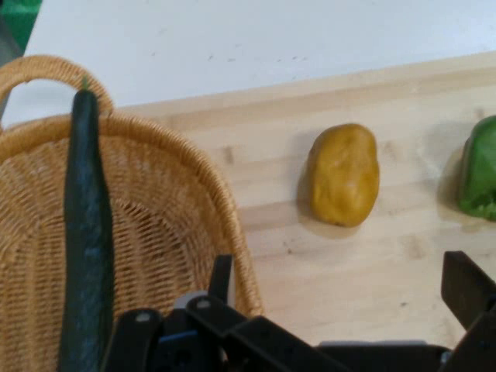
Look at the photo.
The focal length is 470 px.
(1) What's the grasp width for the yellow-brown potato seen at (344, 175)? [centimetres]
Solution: That'd be about 6.0 cm.
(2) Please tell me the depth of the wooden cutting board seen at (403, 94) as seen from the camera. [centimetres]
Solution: 48.6 cm.
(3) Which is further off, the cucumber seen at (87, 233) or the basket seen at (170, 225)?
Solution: The basket.
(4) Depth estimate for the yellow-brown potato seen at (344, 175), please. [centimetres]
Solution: Estimated at 37.8 cm.
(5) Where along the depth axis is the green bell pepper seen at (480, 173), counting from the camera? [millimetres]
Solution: 379 mm.
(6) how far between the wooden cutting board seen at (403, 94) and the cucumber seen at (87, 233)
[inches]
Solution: Somewhere around 13.3 in.
